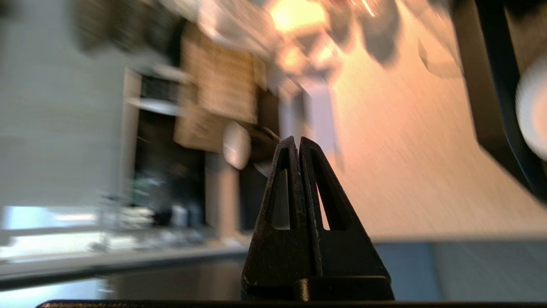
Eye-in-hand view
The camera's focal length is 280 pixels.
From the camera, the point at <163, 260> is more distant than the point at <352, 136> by 7.0 inches.
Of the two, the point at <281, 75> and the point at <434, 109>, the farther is the point at <281, 75>.
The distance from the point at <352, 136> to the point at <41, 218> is 45.7 inches.
